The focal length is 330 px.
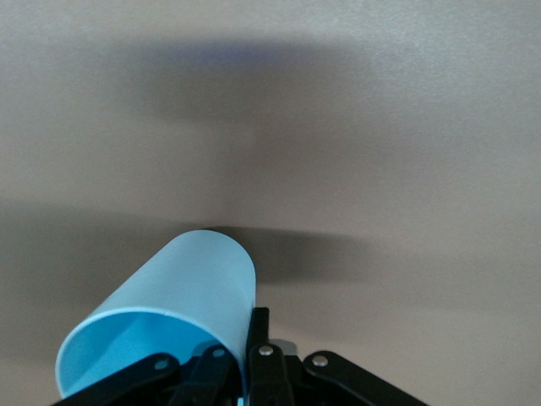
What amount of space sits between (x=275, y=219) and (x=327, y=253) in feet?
0.115

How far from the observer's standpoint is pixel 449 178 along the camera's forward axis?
160mm

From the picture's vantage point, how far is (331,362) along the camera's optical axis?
107mm

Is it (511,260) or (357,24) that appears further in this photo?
(511,260)

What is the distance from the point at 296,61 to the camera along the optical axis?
147 millimetres

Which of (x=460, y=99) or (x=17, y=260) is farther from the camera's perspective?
(x=17, y=260)

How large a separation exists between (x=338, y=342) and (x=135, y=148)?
168 mm

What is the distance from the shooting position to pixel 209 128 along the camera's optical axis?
0.163 meters

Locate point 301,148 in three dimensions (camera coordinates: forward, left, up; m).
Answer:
(0.162, -0.014, 0.028)

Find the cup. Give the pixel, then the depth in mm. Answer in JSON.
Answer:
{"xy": [185, 284], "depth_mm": 130}

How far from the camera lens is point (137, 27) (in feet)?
0.485

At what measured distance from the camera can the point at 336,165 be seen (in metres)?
0.163

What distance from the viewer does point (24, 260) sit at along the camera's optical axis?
0.208m

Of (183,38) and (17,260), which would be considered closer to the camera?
(183,38)

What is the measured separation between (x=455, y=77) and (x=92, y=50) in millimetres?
167

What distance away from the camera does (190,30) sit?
146 mm

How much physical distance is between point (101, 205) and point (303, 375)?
0.145 m

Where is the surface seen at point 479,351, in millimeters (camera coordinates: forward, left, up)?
(199, -127, -90)
